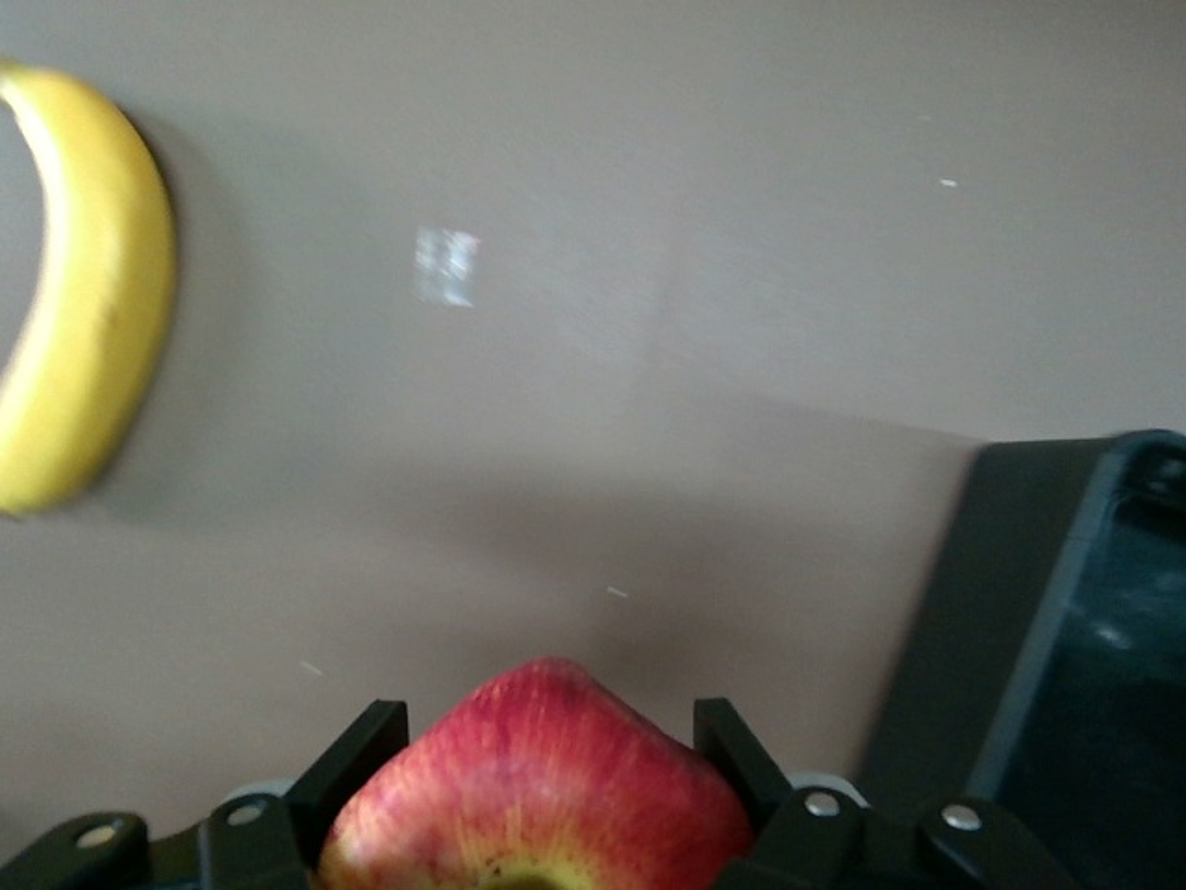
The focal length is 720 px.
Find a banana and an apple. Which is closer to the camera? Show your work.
Banana: at (84, 356), depth ≈ 28.8 cm
Apple: at (542, 787), depth ≈ 12.3 cm
Compare the depths: 12.3 < 28.8
Closer to the camera: apple
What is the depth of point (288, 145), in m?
0.305
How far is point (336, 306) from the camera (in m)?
0.312
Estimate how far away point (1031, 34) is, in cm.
28.8
